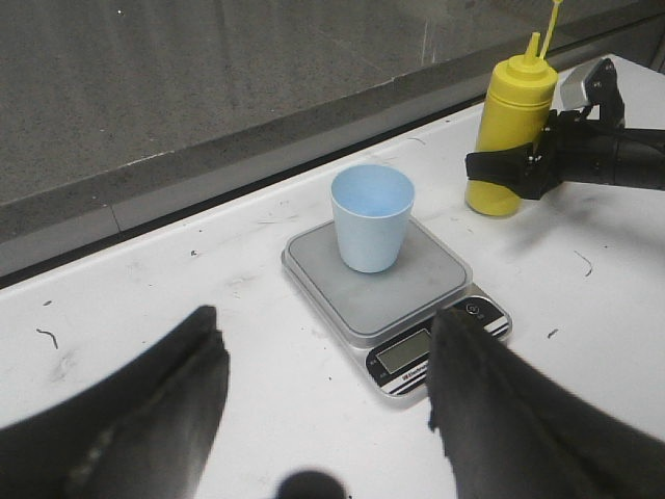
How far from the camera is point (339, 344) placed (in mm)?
469

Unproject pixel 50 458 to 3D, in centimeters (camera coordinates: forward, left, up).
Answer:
(6.2, 3.4, -2.8)

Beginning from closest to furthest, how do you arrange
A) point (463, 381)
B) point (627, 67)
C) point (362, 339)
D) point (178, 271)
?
point (463, 381) < point (362, 339) < point (178, 271) < point (627, 67)

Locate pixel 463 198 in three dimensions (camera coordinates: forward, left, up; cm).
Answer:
(62.6, -16.0, 3.5)

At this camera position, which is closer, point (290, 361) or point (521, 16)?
point (290, 361)

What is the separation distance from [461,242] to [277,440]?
290 mm

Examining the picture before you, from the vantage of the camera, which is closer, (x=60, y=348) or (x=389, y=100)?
(x=60, y=348)

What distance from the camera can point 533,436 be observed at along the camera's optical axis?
74mm

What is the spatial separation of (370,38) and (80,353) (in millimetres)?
556

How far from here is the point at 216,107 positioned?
0.601 meters

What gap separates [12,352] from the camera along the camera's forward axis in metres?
0.466

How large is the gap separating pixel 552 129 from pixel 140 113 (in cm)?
44.6

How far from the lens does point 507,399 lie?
3.23 inches

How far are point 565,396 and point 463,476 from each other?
0.030 meters

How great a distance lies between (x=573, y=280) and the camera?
0.525 meters

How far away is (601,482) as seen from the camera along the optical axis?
0.204 ft

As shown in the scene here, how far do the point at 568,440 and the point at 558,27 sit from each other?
84.3cm

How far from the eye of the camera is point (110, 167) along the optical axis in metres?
0.514

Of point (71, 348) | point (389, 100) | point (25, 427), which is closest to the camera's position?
point (25, 427)

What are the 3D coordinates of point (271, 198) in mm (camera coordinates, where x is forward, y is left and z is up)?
(630, 76, 35)

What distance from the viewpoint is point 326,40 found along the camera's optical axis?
74.3cm

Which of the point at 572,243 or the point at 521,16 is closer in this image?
the point at 572,243

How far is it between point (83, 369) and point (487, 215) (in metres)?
0.449
